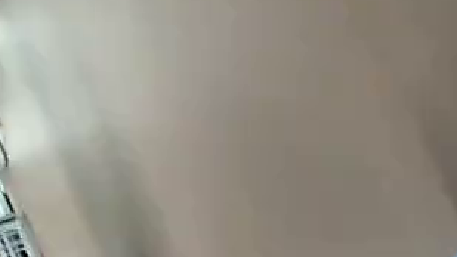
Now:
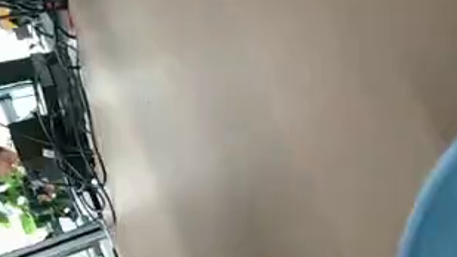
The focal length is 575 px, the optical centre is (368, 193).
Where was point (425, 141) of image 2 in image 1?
[201, 111]
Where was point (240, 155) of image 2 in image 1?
[109, 111]
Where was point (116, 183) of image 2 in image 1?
[8, 128]
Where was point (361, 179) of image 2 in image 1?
[177, 132]
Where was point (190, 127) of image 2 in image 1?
[73, 85]
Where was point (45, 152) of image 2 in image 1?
out of view
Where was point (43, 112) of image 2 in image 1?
out of view
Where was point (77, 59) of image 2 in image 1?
out of view
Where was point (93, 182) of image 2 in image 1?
out of view
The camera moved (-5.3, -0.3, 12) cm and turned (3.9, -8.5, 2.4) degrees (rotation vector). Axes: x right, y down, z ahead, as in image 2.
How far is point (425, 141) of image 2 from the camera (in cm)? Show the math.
Same point in image 1: (201, 111)
Lens distortion: small
Without the rotation = (201, 111) rotated by (-3.9, 8.5, -2.4) degrees = (289, 158)
Parallax in x = 289 − 425 = -136 px
Pixels from centre = 289 − 368 = -79 px
Depth = (focal length × move right − pixels from centre × move ahead) ÷ parallax = (575 × (-5.3) − (-79) × 12) ÷ (-136) = (-3047.5 − (-948)) ÷ (-136) = -2099.5 ÷ (-136) = 15.4 cm
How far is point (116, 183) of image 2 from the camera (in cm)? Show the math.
Same point in image 1: (8, 128)
Lens distortion: small
Without the rotation = (8, 128) rotated by (-3.9, 8.5, -2.4) degrees = (117, 183)
Parallax in x = 117 − 116 = 1 px, too small to triangulate
Depth ≈ 85.0 cm
